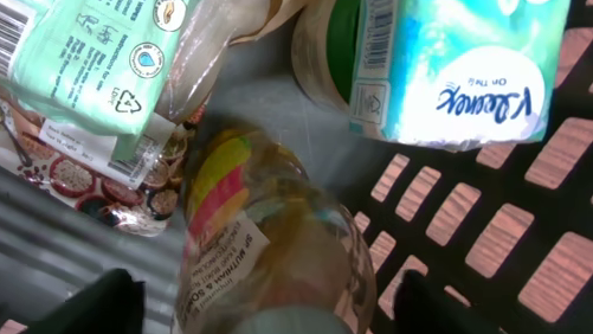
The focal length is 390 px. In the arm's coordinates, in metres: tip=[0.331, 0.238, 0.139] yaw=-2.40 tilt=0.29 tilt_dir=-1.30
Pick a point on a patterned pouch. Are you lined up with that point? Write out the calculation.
Patterned pouch: at (72, 173)
Spot straight below the gripper: (251, 291)
Gap right in the image ≈ -0.081 m
Gap up in the image ≈ 0.002 m
Image right, in the arm's axes = (cos(yaw), sin(yaw)) = (cos(-2.40), sin(-2.40)) = (-0.737, -0.675)
Image up, in the arm's axes = (-sin(yaw), cos(yaw)) = (0.675, -0.737)
Move = gap right * image right + gap up * image up = -0.081 * (-0.737, -0.675) + 0.002 * (0.675, -0.737) = (0.061, 0.053) m
New position = tip + move = (0.331, 0.238) + (0.061, 0.053) = (0.392, 0.291) m
Distance to move = sqrt(0.061^2 + 0.053^2) = 0.081 m
Lined up (within 0.02 m)? 0.081 >= 0.02, so no
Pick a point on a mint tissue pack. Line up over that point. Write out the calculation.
Mint tissue pack: at (455, 25)
Spot straight below the gripper: (251, 291)
Gap right in the image ≈ 0.060 m
Gap up in the image ≈ 0.067 m
Image right, in the arm's axes = (cos(yaw), sin(yaw)) = (cos(-2.40), sin(-2.40)) = (-0.737, -0.675)
Image up, in the arm's axes = (-sin(yaw), cos(yaw)) = (0.675, -0.737)
Move = gap right * image right + gap up * image up = 0.060 * (-0.737, -0.675) + 0.067 * (0.675, -0.737) = (0.001, -0.090) m
New position = tip + move = (0.331, 0.238) + (0.001, -0.090) = (0.332, 0.148) m
Distance to move = sqrt(0.001^2 + (-0.090)^2) = 0.090 m
Lined up before moving (within 0.02 m)? 0.090 >= 0.02, so no
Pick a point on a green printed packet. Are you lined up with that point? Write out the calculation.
Green printed packet: at (77, 25)
Spot straight below the gripper: (251, 291)
Gap right in the image ≈ -0.062 m
Gap up in the image ≈ 0.073 m
Image right, in the arm's axes = (cos(yaw), sin(yaw)) = (cos(-2.40), sin(-2.40)) = (-0.737, -0.675)
Image up, in the arm's axes = (-sin(yaw), cos(yaw)) = (0.675, -0.737)
Move = gap right * image right + gap up * image up = -0.062 * (-0.737, -0.675) + 0.073 * (0.675, -0.737) = (0.095, -0.012) m
New position = tip + move = (0.331, 0.238) + (0.095, -0.012) = (0.426, 0.226) m
Distance to move = sqrt(0.095^2 + (-0.012)^2) = 0.096 m
Lined up (within 0.02 m)? 0.096 >= 0.02, so no
